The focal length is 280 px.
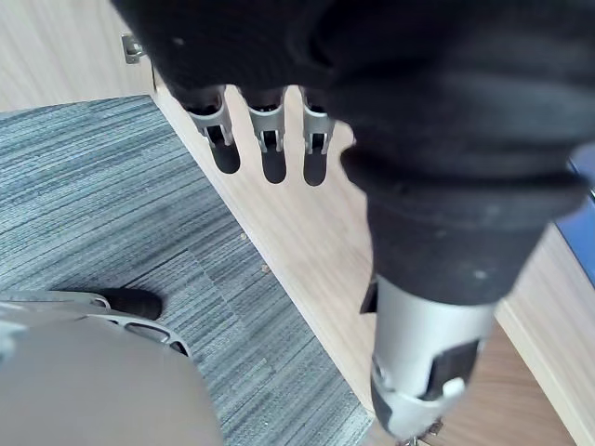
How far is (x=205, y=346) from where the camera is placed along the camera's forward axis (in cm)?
56.3

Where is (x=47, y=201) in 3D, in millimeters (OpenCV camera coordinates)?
(-474, -55, 516)

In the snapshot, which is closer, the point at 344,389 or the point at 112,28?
the point at 112,28

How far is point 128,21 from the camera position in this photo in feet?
0.200

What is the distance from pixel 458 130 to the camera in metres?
0.044

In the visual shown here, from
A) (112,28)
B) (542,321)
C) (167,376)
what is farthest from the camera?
(112,28)

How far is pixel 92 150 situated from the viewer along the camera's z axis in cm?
56.4

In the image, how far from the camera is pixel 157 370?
0.173m

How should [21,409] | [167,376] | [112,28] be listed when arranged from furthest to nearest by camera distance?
1. [112,28]
2. [167,376]
3. [21,409]

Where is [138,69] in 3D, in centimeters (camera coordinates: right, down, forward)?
(-30.7, -29.8, 51.9)

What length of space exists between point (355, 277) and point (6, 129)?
752 mm

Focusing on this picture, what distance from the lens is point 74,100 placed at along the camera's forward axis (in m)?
0.521

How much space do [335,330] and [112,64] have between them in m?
0.659

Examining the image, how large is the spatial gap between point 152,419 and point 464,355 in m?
0.155

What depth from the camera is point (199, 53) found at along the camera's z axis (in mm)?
65

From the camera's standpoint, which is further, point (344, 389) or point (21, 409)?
point (344, 389)

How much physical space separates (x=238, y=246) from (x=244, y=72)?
1.933 ft

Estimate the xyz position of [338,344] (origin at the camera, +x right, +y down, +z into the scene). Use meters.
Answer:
(0.073, 0.250, 0.620)

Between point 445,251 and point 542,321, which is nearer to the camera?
point 445,251

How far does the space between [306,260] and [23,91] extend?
0.580m

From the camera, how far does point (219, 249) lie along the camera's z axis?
24.32 inches

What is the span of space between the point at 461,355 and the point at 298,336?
620 millimetres

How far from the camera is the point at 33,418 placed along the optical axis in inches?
4.40
